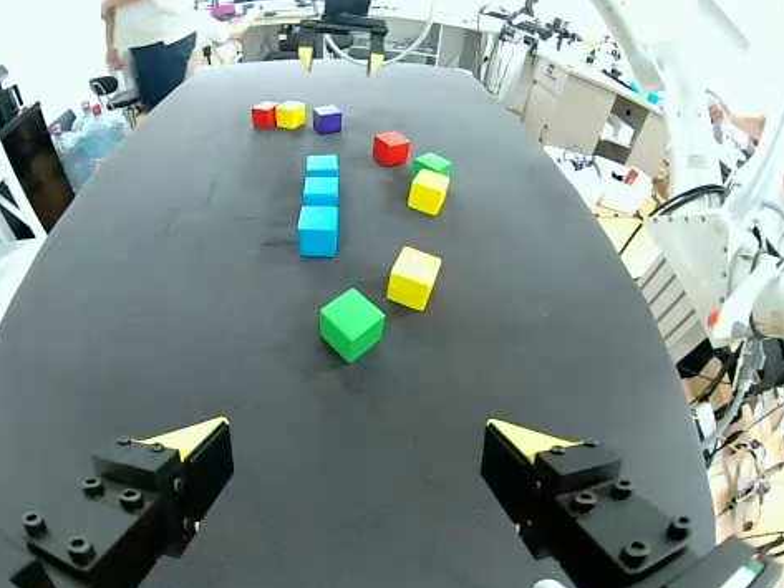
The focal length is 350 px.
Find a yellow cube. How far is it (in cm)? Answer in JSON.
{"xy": [415, 272], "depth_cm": 24.6}
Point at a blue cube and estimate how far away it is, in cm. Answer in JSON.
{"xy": [319, 222], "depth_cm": 27.2}
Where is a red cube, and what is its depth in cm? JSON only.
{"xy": [390, 144], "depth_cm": 36.4}
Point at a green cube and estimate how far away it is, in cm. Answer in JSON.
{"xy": [352, 323], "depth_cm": 21.6}
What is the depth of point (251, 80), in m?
0.60
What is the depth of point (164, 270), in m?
0.27
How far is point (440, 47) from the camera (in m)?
2.19
